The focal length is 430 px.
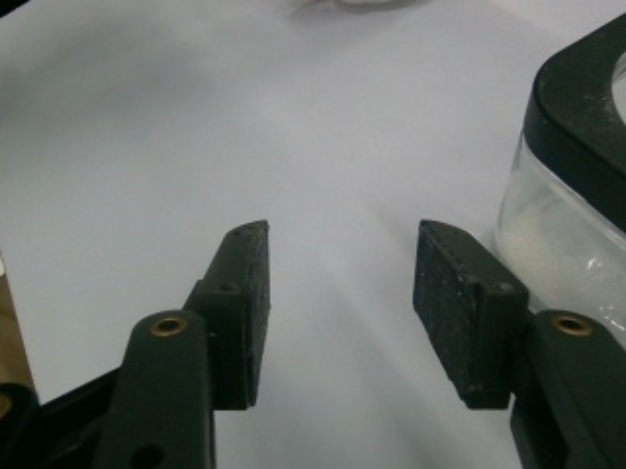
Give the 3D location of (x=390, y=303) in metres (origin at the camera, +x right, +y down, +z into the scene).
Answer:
(0.031, 0.027, 0.168)

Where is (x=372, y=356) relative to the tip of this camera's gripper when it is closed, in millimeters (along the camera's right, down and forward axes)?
(14, 38, 48)

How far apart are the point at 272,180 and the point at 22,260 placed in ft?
0.487

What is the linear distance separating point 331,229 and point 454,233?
0.097 metres

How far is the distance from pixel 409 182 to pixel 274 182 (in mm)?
66

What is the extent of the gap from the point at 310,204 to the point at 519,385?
0.459 feet

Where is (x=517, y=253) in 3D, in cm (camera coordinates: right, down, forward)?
(7.8, 0.7, 16.3)

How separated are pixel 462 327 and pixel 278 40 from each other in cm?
24.2

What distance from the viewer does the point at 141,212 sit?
0.228 meters

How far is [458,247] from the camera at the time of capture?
91 mm

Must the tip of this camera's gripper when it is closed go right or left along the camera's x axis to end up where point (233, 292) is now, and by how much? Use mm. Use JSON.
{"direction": "left", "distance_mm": 22}

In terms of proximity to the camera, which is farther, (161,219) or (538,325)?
(161,219)

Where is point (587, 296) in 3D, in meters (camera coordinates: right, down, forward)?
(0.099, 0.022, 0.152)

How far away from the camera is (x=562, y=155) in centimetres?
10.0

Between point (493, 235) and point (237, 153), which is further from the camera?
point (237, 153)

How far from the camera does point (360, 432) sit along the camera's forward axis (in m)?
0.148

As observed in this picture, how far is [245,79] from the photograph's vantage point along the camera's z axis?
0.260m

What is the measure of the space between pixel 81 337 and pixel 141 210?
2.79 inches

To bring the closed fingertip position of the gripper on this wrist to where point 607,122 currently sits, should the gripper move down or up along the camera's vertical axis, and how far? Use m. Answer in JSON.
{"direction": "up", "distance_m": 0.033}

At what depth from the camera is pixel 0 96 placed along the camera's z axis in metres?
0.326

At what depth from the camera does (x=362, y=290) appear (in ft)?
0.571

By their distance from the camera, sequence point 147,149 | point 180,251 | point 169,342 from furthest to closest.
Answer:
1. point 147,149
2. point 180,251
3. point 169,342

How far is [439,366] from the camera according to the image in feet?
0.500

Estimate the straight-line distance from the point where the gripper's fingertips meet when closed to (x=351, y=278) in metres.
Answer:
0.067

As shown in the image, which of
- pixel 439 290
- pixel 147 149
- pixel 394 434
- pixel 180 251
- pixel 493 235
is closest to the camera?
pixel 439 290

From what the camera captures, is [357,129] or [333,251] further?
[357,129]

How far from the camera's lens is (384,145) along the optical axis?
0.680 feet
